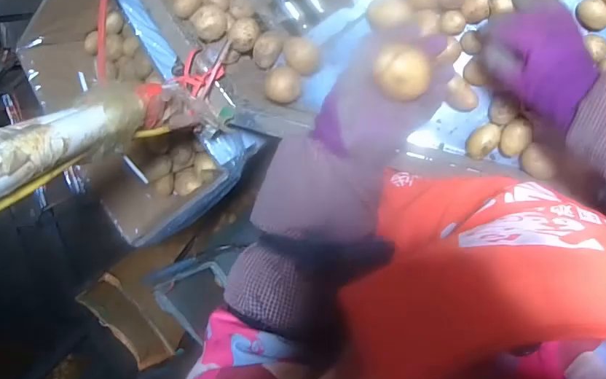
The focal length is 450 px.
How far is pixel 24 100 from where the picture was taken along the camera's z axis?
85.8cm

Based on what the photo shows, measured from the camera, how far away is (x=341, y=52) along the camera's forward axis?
52.0cm

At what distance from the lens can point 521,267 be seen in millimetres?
194

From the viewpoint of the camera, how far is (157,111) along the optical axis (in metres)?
0.423

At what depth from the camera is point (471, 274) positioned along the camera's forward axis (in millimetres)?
194

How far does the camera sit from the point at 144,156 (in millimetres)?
727

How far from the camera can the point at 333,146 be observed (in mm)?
378
